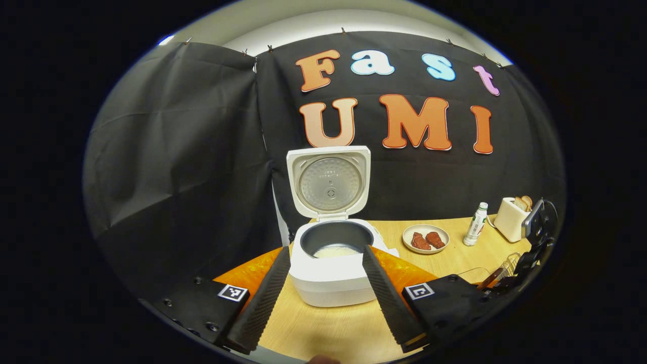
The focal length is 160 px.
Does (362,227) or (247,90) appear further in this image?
(247,90)

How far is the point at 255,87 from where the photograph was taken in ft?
2.854

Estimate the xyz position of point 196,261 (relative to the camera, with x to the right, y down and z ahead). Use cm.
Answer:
(-55.9, 39.0, 47.2)

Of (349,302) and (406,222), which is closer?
(349,302)

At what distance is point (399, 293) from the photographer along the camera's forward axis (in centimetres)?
6.4

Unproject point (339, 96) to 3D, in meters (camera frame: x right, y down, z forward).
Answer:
(0.093, -0.527, 0.739)

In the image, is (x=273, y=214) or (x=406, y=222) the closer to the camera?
(x=406, y=222)

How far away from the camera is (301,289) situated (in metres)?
0.270

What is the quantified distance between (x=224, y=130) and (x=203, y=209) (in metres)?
0.454

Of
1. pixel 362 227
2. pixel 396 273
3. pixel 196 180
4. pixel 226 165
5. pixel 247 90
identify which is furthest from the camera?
pixel 247 90

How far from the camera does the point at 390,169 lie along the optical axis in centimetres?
75.4

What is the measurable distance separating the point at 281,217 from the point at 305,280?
3.176 feet

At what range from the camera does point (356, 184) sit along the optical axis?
495 millimetres

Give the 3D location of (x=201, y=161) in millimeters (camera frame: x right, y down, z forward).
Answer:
(-534, -112, 563)

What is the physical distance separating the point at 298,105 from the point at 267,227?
91.5cm

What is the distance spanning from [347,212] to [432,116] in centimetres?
64.8

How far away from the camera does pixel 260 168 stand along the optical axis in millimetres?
974

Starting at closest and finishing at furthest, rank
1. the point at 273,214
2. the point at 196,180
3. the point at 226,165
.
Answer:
the point at 196,180
the point at 226,165
the point at 273,214

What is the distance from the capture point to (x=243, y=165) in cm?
83.4

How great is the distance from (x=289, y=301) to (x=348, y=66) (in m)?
1.171

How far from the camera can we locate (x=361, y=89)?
0.681 metres

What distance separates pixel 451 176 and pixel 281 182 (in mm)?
1035

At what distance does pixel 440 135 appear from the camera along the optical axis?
587mm
